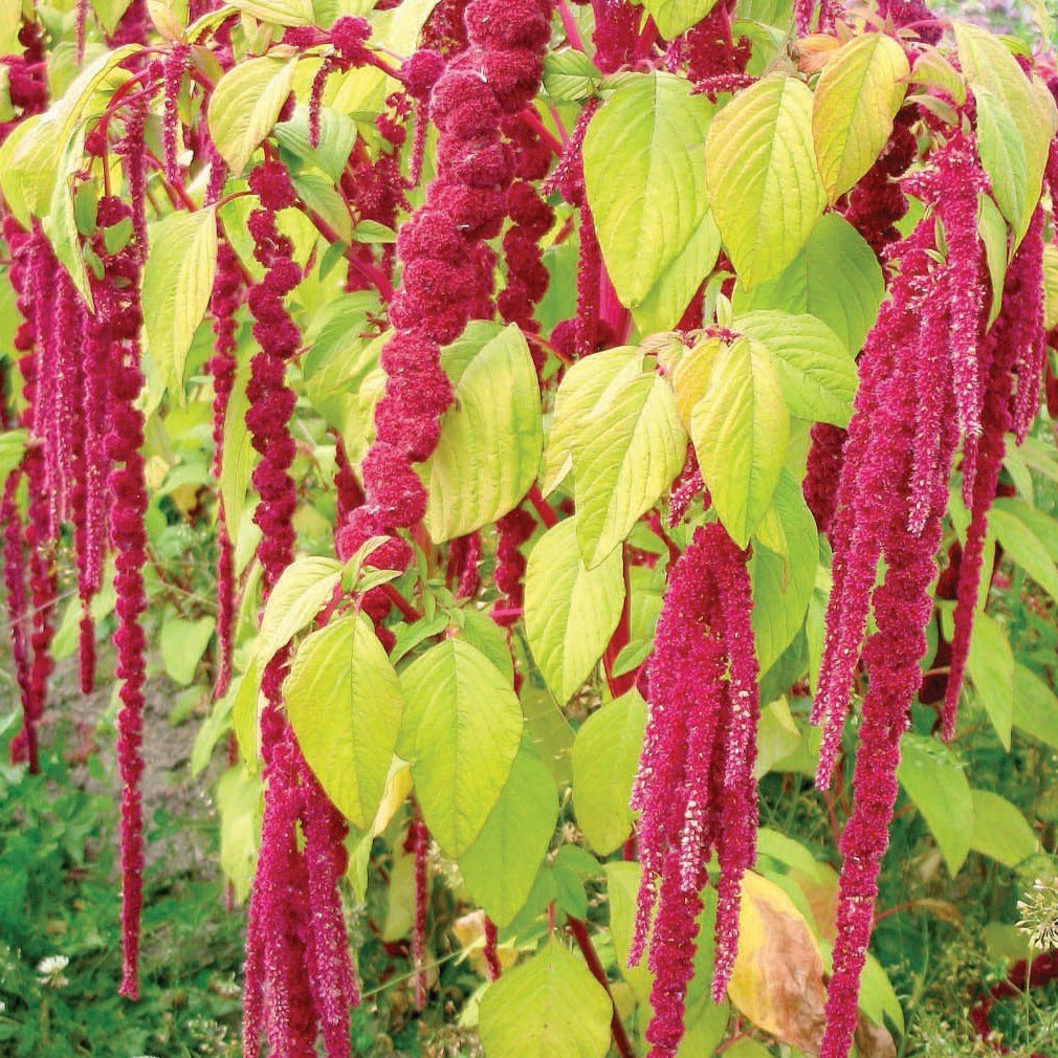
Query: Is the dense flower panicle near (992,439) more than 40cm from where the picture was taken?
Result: yep
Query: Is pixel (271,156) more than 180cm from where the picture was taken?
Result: nope
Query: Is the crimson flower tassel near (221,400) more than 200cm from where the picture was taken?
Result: nope
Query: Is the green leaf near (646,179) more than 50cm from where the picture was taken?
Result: yep
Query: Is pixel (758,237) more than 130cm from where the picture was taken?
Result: nope
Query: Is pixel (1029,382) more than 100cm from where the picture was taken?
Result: nope
